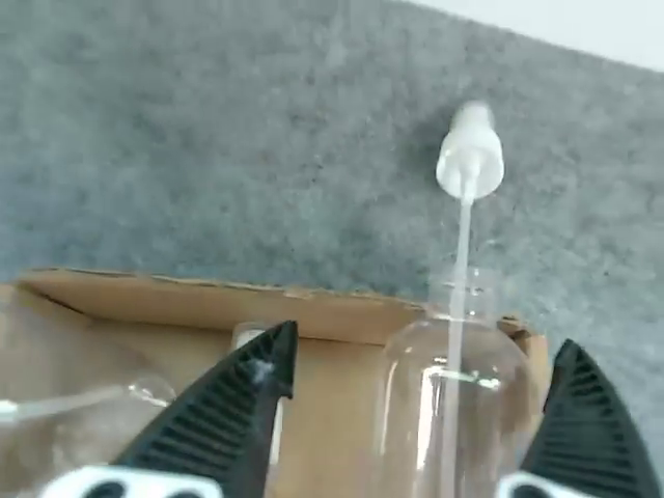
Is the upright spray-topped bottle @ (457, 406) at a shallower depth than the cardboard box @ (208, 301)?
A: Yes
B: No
A: Yes
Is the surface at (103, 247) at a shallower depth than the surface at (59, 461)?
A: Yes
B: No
B: No
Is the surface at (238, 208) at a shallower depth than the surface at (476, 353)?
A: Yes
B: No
B: No
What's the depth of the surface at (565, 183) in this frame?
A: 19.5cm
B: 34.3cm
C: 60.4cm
A: 19.5cm
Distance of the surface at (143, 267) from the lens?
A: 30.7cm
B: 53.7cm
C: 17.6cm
C: 17.6cm
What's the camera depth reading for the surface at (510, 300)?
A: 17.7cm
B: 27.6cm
A: 17.7cm
